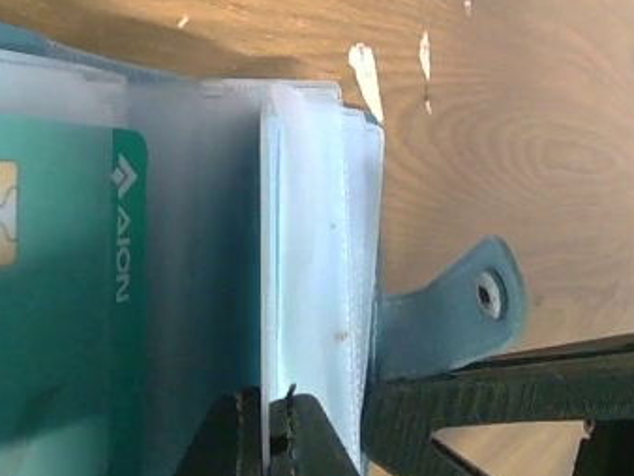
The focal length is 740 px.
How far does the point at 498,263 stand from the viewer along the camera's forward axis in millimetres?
150

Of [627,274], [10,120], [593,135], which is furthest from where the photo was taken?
[627,274]

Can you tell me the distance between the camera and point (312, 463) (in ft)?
0.248

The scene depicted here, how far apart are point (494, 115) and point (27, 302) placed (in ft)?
0.635

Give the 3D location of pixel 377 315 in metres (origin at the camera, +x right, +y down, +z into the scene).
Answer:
(0.013, 0.017, 0.162)

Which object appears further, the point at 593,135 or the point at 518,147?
the point at 593,135

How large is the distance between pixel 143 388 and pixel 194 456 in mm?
35

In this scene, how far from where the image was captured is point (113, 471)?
106 millimetres

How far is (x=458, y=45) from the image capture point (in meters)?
0.219

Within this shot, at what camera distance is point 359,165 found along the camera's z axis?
14.2cm

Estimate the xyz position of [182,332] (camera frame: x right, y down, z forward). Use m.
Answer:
(-0.021, 0.014, 0.114)

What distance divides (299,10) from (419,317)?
6.9cm

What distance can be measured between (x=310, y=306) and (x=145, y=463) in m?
0.037

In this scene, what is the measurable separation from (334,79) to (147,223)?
6.8 centimetres

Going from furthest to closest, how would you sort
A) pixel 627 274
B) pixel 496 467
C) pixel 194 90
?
pixel 627 274, pixel 496 467, pixel 194 90

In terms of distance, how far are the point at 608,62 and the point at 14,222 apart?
15.15 inches

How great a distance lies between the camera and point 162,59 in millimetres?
114

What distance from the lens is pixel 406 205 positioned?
196 mm

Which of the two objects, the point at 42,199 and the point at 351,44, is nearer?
the point at 42,199

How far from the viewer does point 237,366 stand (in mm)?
116

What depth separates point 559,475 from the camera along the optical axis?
36.2 cm

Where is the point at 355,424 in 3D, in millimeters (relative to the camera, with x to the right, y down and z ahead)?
(7, 37, 150)

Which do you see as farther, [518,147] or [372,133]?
[518,147]
